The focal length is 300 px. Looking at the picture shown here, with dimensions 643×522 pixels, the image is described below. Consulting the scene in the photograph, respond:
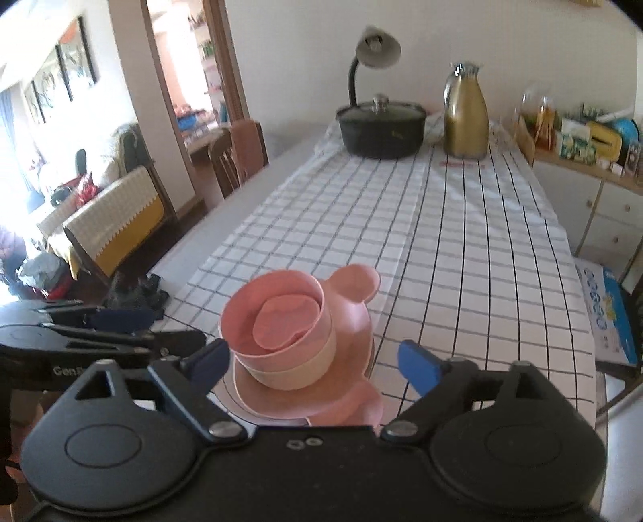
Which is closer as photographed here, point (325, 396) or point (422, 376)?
point (422, 376)

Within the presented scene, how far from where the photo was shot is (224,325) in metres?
0.298

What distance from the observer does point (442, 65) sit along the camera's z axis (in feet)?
2.950

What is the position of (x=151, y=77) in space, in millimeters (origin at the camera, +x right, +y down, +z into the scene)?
(-1254, -1497, 1662)

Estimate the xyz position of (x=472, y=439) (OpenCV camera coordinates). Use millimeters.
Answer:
(33, 35, 49)

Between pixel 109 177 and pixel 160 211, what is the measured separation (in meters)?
0.492

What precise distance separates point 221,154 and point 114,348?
1234 mm

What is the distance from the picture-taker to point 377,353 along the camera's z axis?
1.203 ft

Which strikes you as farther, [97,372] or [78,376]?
[78,376]

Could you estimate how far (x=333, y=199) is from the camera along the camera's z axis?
0.665 metres

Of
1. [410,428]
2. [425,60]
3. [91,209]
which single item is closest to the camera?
[410,428]

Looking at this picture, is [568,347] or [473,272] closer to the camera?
[568,347]

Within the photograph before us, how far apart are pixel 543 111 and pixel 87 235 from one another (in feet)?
7.727

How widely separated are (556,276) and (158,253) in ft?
7.144

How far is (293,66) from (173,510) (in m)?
1.486

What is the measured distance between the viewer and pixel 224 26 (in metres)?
2.028

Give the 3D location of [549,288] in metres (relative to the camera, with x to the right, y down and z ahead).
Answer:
(0.385, 0.024, 0.382)

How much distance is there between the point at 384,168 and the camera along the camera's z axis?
75.5cm

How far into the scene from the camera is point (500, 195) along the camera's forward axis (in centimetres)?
58.9

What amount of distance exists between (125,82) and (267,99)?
1.224 metres

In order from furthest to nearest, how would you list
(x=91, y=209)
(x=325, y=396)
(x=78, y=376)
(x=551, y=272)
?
(x=91, y=209) > (x=551, y=272) > (x=325, y=396) > (x=78, y=376)

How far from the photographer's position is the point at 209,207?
2.423 m

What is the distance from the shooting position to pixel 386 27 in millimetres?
873
